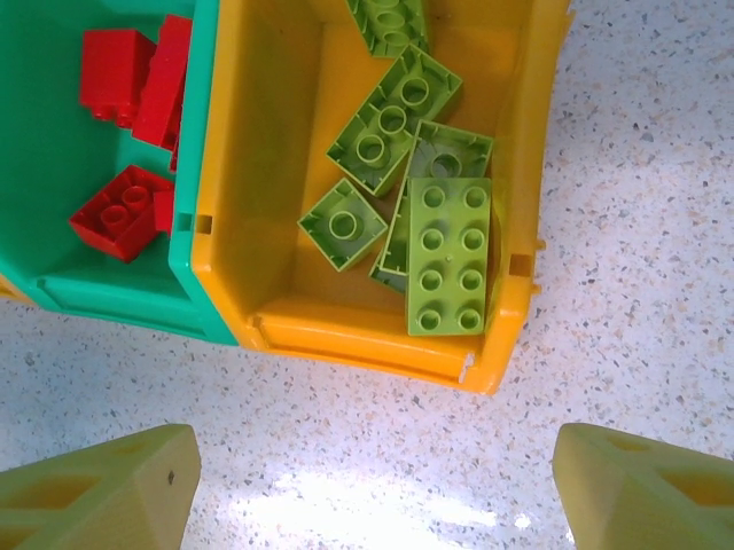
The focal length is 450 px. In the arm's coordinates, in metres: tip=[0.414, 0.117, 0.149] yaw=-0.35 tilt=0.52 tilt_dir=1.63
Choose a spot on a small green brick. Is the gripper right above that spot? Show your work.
Small green brick: at (342, 224)
Going straight down, the gripper lands at: (427, 364)
Offset right in the picture ≈ -0.041 m
Offset up in the picture ≈ 0.064 m
Picture right, in the arm's axes = (cos(yaw), sin(yaw)) = (cos(-0.35), sin(-0.35)) = (0.939, -0.343)
Picture up, in the arm's axes = (-sin(yaw), cos(yaw)) = (0.343, 0.939)
Move = offset right × picture right + offset up × picture up = -0.041 × (0.939, -0.343) + 0.064 × (0.343, 0.939) = (-0.017, 0.074) m
Target = tip + move = (0.414, 0.117) + (-0.017, 0.074) = (0.397, 0.191) m
Length of the move = √((-0.017)² + 0.074²) = 0.076 m
Lined up (within 0.02 m)? 0.076 ≥ 0.02, so no
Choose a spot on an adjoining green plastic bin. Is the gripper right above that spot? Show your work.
Adjoining green plastic bin: at (60, 155)
Going straight down, the gripper lands at: (427, 364)
Offset right in the picture ≈ -0.182 m
Offset up in the picture ≈ 0.102 m
Picture right, in the arm's axes = (cos(yaw), sin(yaw)) = (cos(-0.35), sin(-0.35)) = (0.939, -0.343)
Picture up, in the arm's axes = (-sin(yaw), cos(yaw)) = (0.343, 0.939)
Move = offset right × picture right + offset up × picture up = -0.182 × (0.939, -0.343) + 0.102 × (0.343, 0.939) = (-0.136, 0.158) m
Target = tip + move = (0.414, 0.117) + (-0.136, 0.158) = (0.278, 0.275) m
Length of the move = √((-0.136)² + 0.158²) = 0.208 m
Lined up (within 0.02 m)? 0.208 ≥ 0.02, so no
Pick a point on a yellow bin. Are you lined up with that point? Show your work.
Yellow bin: at (296, 71)
Going straight down, the gripper lands at: (427, 364)
Offset right in the picture ≈ -0.059 m
Offset up in the picture ≈ 0.134 m
Picture right, in the arm's axes = (cos(yaw), sin(yaw)) = (cos(-0.35), sin(-0.35)) = (0.939, -0.343)
Picture up, in the arm's axes = (-sin(yaw), cos(yaw)) = (0.343, 0.939)
Move = offset right × picture right + offset up × picture up = -0.059 × (0.939, -0.343) + 0.134 × (0.343, 0.939) = (-0.009, 0.146) m
Target = tip + move = (0.414, 0.117) + (-0.009, 0.146) = (0.405, 0.263) m
Length of the move = √((-0.009)² + 0.146²) = 0.146 m
Lined up (within 0.02 m)? 0.146 ≥ 0.02, so no
